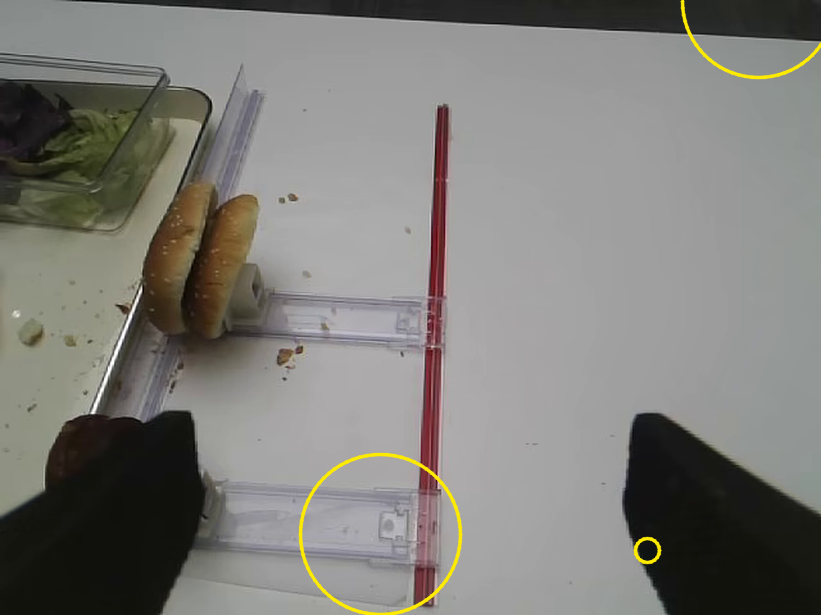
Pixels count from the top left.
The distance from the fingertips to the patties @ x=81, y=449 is 24 centimetres.
